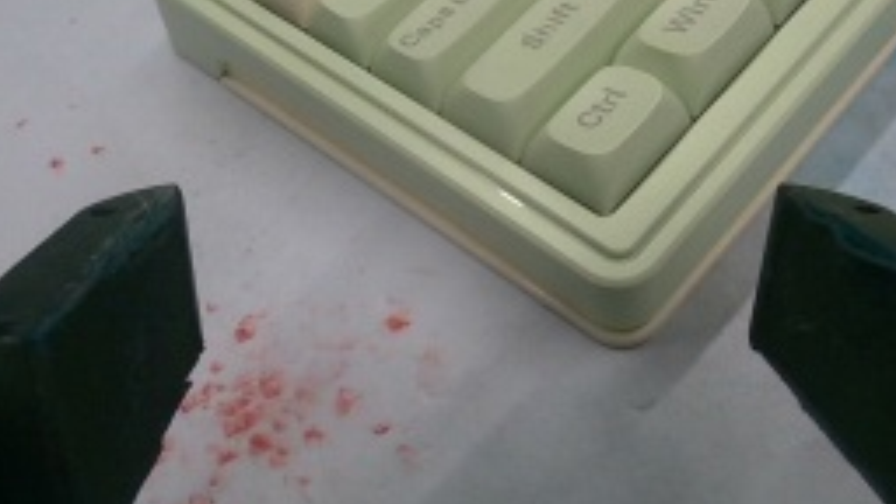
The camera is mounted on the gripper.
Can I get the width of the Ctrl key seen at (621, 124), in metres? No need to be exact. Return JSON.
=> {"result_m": 0.02}
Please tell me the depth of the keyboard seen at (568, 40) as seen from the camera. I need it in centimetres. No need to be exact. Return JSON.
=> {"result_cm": 13}
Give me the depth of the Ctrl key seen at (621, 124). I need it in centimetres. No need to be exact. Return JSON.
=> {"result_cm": 12}
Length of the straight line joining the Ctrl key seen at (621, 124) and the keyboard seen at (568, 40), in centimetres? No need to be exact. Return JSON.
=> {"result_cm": 2}
